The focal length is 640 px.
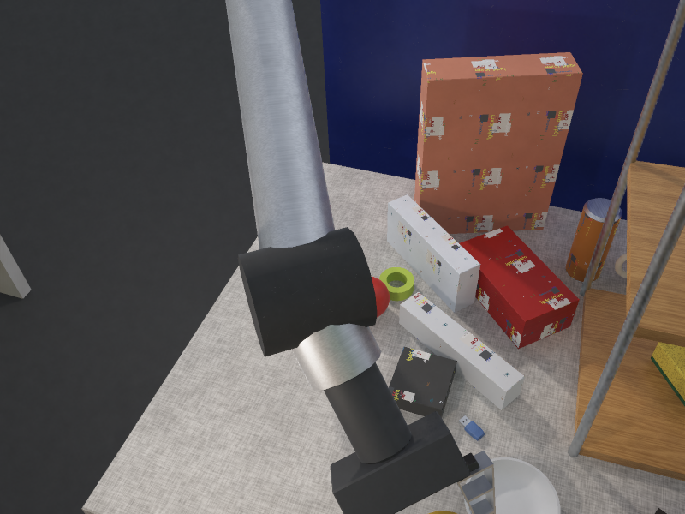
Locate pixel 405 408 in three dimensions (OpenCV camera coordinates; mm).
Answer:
(83, 200, 849)

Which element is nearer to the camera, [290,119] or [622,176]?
[290,119]

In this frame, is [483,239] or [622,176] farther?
[483,239]

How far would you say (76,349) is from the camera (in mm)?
2017

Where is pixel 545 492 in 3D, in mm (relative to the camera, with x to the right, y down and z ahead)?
(239, 277, 755)

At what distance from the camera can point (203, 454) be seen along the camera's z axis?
2.691 feet

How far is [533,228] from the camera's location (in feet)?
3.573

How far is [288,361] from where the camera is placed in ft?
3.009

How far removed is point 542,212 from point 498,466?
0.458 meters

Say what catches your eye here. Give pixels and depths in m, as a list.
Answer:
- can (590, 238): 0.939 m
- box (422, 382): 0.853 m

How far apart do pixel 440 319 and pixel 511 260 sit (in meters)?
0.151

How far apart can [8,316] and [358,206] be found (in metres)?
1.524

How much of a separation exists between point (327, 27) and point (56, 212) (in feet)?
5.595

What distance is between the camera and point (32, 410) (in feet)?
6.122

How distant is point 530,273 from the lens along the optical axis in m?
0.937

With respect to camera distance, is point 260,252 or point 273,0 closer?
point 260,252

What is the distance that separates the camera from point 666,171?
78.9 centimetres

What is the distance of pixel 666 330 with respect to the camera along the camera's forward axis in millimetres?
619
